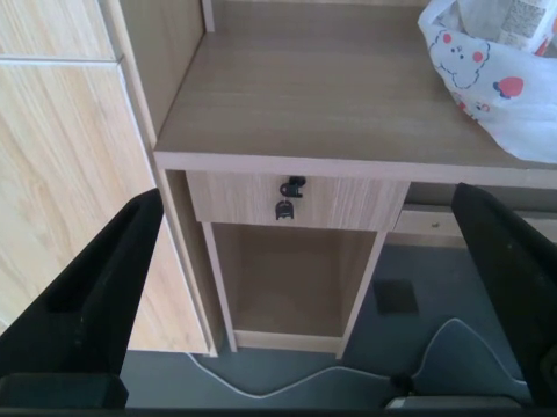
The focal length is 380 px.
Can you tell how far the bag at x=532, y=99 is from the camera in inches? 16.6 inches.
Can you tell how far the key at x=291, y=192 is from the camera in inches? 19.4 inches.
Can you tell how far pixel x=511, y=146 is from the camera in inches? 17.7 inches.
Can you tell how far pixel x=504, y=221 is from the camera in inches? 4.1 inches.
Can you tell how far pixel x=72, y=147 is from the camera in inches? 18.1 inches.
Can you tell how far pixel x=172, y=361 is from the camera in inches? 38.4 inches.
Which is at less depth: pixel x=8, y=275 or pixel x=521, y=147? Pixel x=521, y=147.
